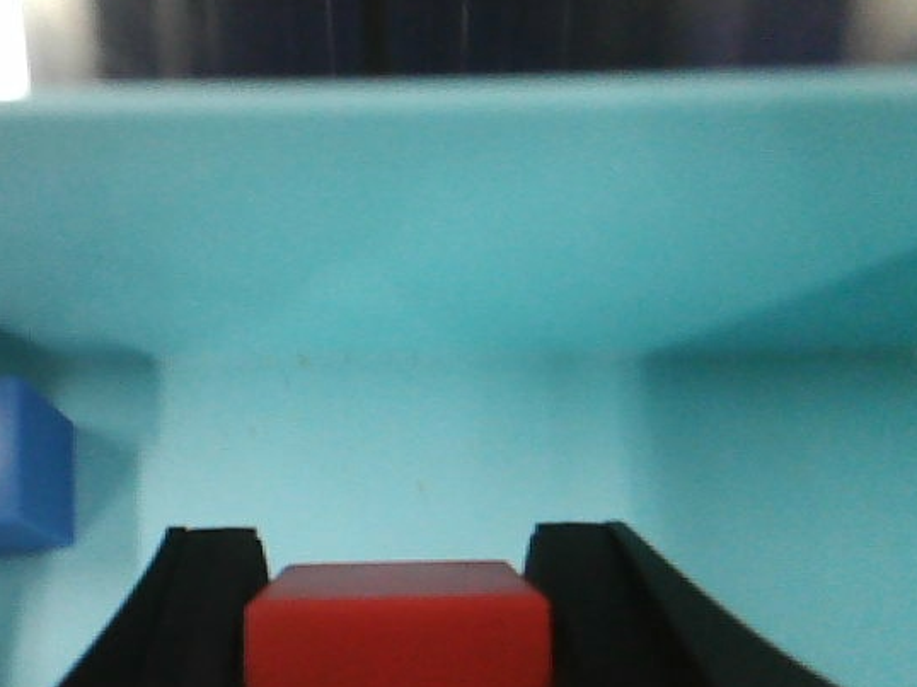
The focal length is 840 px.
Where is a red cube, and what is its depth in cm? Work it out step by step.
Position in the image: (394, 672)
Opposite edges: (246, 676), (551, 676)
Apparent span = 551 - 246 = 305 px
Actual span: about 3.1 cm
Distance = focal length * actual span / apparent span = 840 * 3.1 / 305 = 8.5 cm
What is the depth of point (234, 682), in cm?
8.4
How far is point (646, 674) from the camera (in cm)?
7.9
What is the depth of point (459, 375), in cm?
24.9
